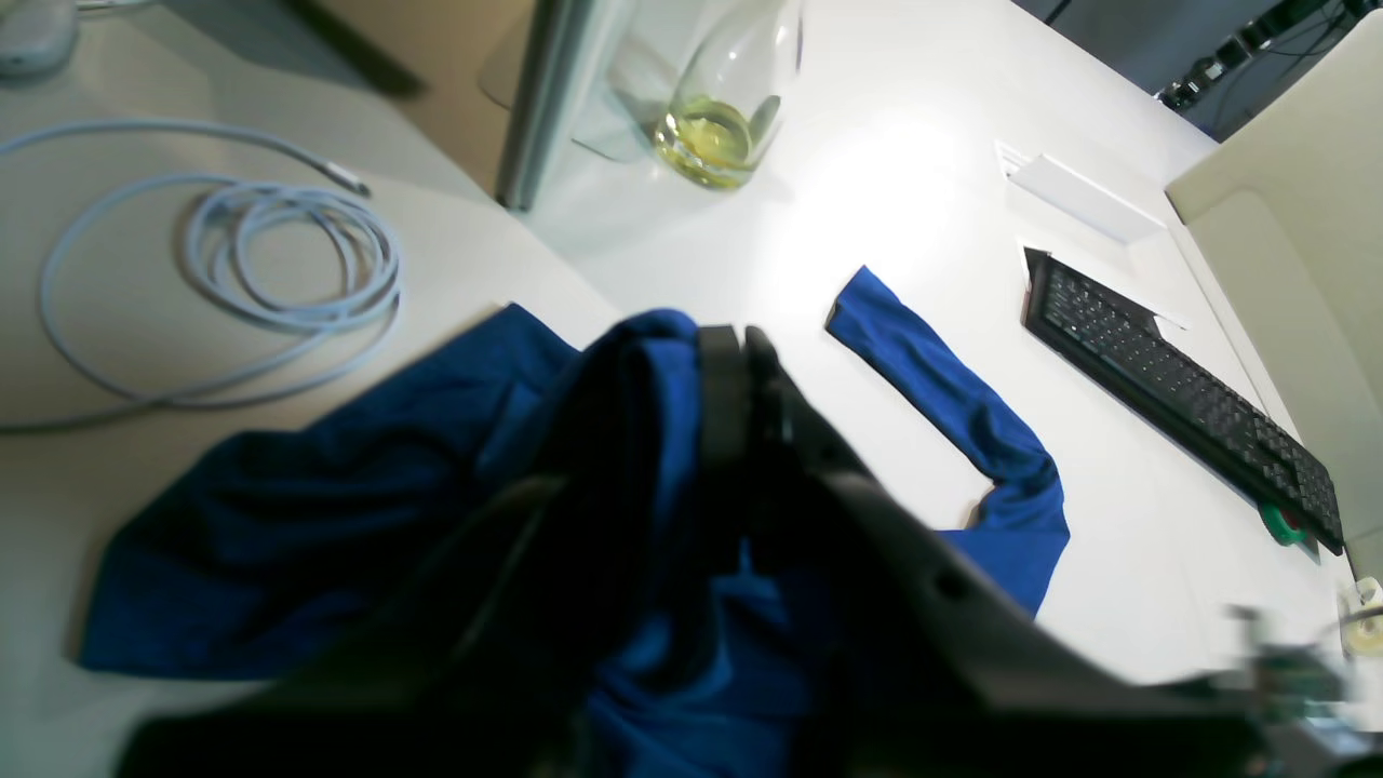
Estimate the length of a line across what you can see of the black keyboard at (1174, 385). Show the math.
Real size: about 44.7 cm
Edges: (1032, 278), (1338, 509)
Apparent size = sqrt((1338 - 1032)^2 + (509 - 278)^2) = 383 px
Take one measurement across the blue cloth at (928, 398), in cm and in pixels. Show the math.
Real size: about 28.5 cm
Edges: (848, 283), (1052, 574)
Apparent size = sqrt((1052 - 848)^2 + (574 - 283)^2) = 355 px
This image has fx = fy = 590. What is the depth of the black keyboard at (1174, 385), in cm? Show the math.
Depth = focal length * real size / apparent size = 590 * 44.7 / 383 = 68.9 cm
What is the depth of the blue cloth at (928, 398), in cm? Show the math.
Depth = focal length * real size / apparent size = 590 * 28.5 / 355 = 47.4 cm
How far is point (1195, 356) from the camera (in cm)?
75.9
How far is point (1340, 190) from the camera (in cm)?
81.2
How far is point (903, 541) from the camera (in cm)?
6.8
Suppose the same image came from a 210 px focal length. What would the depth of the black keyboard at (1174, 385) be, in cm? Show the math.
Depth = focal length * real size / apparent size = 210 * 44.7 / 383 = 24.5 cm
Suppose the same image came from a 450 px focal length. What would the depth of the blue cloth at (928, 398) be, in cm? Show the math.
Depth = focal length * real size / apparent size = 450 * 28.5 / 355 = 36.1 cm
